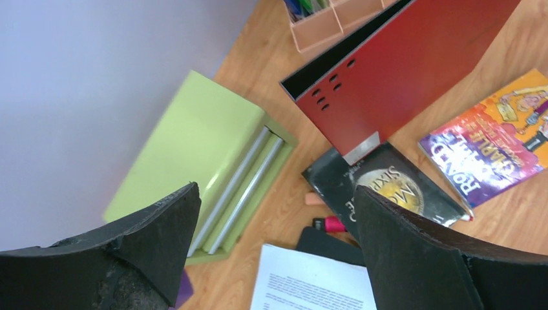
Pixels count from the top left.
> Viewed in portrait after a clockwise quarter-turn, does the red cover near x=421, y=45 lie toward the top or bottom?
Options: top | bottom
bottom
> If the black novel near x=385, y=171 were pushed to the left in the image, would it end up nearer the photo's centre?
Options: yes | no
yes
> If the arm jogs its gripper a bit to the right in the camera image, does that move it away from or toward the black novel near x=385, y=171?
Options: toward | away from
toward
